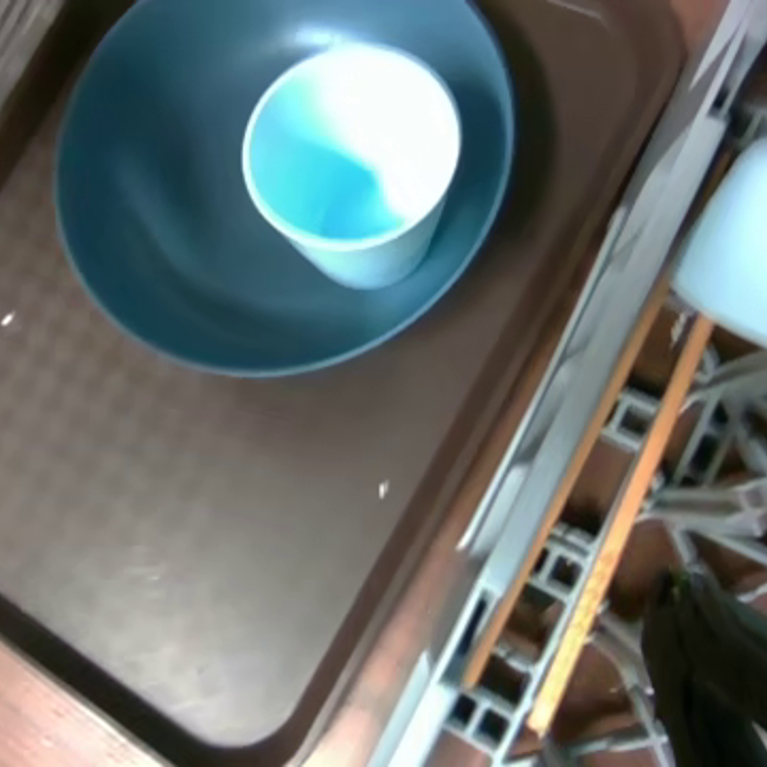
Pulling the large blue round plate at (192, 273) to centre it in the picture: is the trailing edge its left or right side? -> left
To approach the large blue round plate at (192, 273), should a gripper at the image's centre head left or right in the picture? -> left
